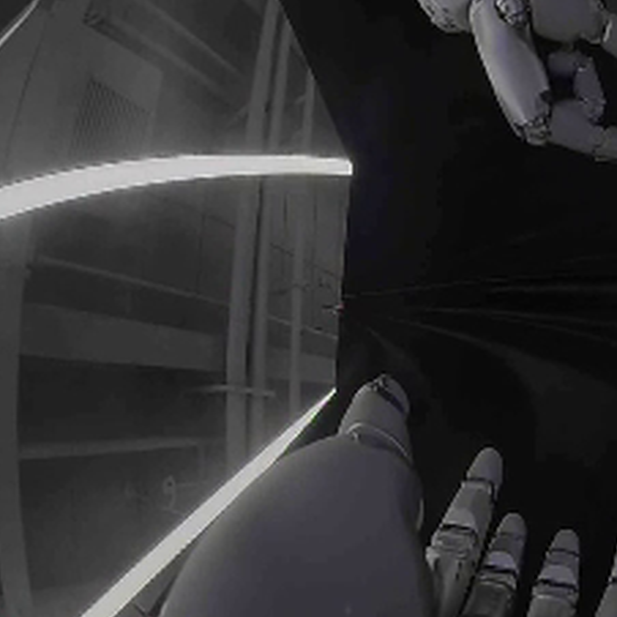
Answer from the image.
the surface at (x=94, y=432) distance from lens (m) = 2.0
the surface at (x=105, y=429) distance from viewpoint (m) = 2.1
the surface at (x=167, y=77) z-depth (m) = 2.5
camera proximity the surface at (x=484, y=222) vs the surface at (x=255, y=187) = surface at (x=484, y=222)
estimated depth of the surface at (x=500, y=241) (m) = 1.2
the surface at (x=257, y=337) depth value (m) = 2.4
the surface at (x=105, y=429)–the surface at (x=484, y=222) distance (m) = 2.2
